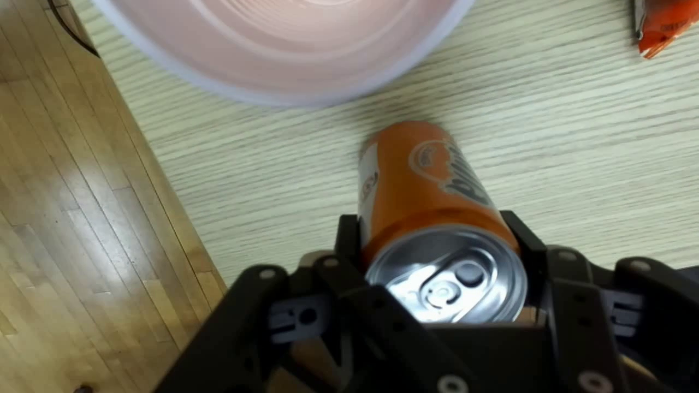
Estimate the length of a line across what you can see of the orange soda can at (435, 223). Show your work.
Real size ≈ 4.7 cm
Edge pixels: (360, 230), (501, 217)
Apparent size = √((501 − 360)² + (230 − 217)²) = 142 px
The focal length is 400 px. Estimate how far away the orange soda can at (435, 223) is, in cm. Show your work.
Depth = focal length × real size / apparent size = 400 × 4.7 / 142 = 13.2 cm
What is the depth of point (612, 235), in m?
0.237
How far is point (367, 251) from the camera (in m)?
0.130
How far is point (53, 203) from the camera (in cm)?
114.4
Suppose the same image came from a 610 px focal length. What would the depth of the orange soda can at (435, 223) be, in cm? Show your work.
Depth = focal length × real size / apparent size = 610 × 4.7 / 142 = 20.2 cm
